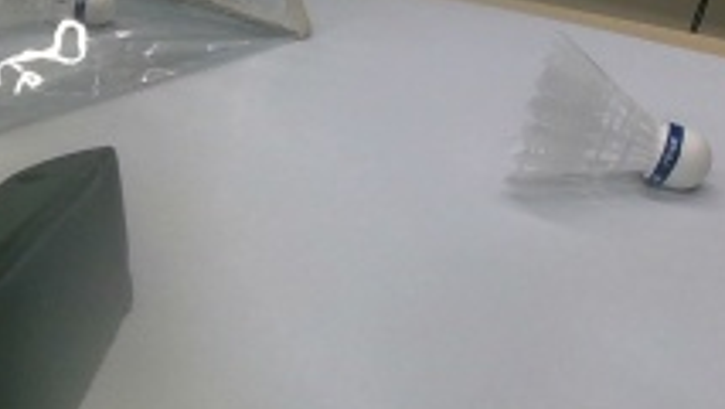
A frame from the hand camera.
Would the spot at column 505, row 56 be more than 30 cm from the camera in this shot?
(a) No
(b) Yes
b
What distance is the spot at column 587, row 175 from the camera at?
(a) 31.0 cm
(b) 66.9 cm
a
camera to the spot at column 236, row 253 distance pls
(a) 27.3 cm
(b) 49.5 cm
a
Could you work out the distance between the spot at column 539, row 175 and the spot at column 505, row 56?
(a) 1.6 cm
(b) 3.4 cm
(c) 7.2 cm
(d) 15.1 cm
d
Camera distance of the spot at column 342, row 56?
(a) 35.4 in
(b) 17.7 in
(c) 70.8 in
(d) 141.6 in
b
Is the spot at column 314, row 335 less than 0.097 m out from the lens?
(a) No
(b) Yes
a
